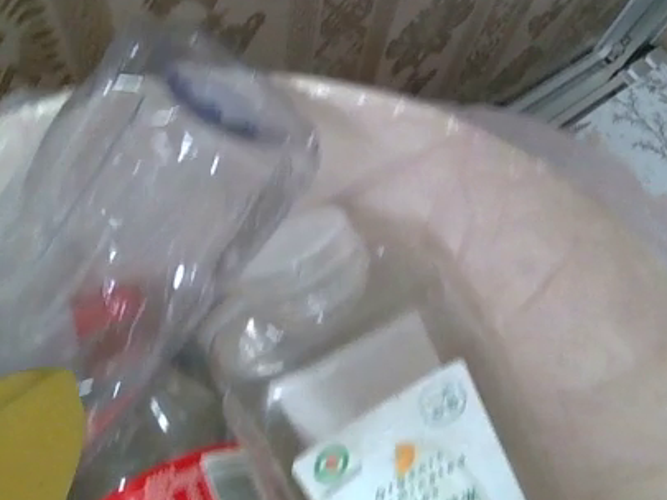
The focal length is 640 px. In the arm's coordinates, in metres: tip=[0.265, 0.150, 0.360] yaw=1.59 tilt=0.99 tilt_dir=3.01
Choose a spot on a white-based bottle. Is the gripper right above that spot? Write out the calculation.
White-based bottle: at (373, 407)
Where the gripper would land: (311, 464)
Gap right in the picture ≈ 0.019 m
Gap up in the picture ≈ 0.017 m
Picture right, in the arm's axes = (cos(yaw), sin(yaw)) = (cos(1.59), sin(1.59)) = (-0.019, 1.000)
Picture up, in the arm's axes = (-sin(yaw), cos(yaw)) = (-1.000, -0.019)
Move = gap right × picture right + gap up × picture up = 0.019 × (-0.019, 1.000) + 0.017 × (-1.000, -0.019) = (-0.017, 0.019) m
Target = tip + move = (0.265, 0.150) + (-0.017, 0.019) = (0.248, 0.169) m
Distance to move = √((-0.017)² + 0.019²) = 0.025 m
Lined up (within 0.02 m)? 0.025 ≥ 0.02, so no
